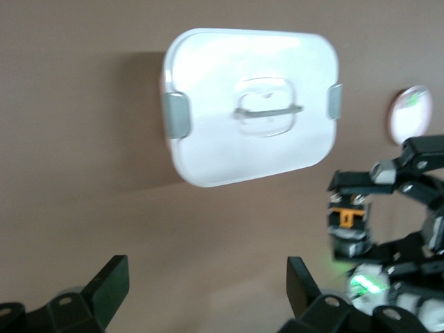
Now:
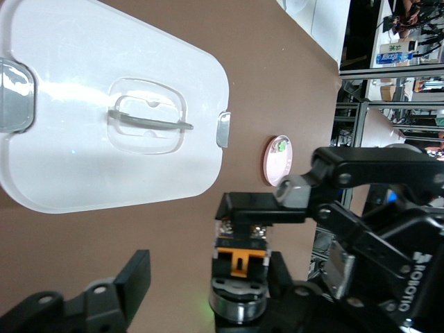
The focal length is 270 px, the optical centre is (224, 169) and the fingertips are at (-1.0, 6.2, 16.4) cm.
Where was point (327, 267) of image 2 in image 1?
[422, 228]
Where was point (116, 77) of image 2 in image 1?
[237, 82]
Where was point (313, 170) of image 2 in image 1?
[401, 156]
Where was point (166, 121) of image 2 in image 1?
[279, 108]
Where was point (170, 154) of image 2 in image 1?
[286, 133]
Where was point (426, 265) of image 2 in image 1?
out of view
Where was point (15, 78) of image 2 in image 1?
[178, 103]
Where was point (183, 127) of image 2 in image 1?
[294, 111]
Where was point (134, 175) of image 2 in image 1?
[259, 154]
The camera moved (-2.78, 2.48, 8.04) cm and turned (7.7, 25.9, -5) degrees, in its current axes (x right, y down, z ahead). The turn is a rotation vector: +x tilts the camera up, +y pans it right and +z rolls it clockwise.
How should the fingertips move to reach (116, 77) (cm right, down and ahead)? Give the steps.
Match in image 1: (237, 82)
Lens distortion: small
Without the rotation = (237, 82) rotated by (-7.7, -25.9, 5) degrees = (117, 112)
Shift in y = 112 - 77 = 35 px
Pixels from centre = 112 - 169 = -57 px
Depth = (focal length * move down - pixels from centre * move ahead) / shift = (270 * 2.48 - (-57) * 8.04) / 35 = (669.6 - (-458.28)) / 35 = 1127.88 / 35 = 32.2 cm
Right of the camera = (x - centre x) * depth / focal length = (116 - 224) * 32.2 / 270 = -12.9 cm
Down from the camera = (y - centre y) * depth / focal length = (77 - 169) * 32.2 / 270 = -11.0 cm
From the fingertips = (right, down, depth) - fingertips = (-12.9, -11.0, 32.2) - (-1.0, 6.2, 16.4) = (-11.9, -17.2, 15.8) cm
Between the fingers? no
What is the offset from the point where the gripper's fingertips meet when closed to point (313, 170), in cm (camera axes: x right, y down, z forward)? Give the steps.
Match in image 1: (401, 156)
Lens distortion: small
Without the rotation = (401, 156) rotated by (-7.7, -25.9, 5) degrees = (258, 200)
Shift in x = 258 - 313 = -55 px
Pixels from centre = 258 - 224 = 34 px
Depth = (focal length * move right - pixels from centre * move ahead) / shift = (270 * (-2.78) - 34 * 8.04) / (-55) = (-750.6 - 273.36) / (-55) = -1023.96 / (-55) = 18.6 cm
Right of the camera = (x - centre x) * depth / focal length = (313 - 224) * 18.6 / 270 = 6.1 cm
Down from the camera = (y - centre y) * depth / focal length = (170 - 169) * 18.6 / 270 = 0.1 cm
From the fingertips = (right, down, depth) - fingertips = (6.1, 0.1, 18.6) - (-1.0, 6.2, 16.4) = (7.1, -6.1, 2.2) cm
Between the fingers? no
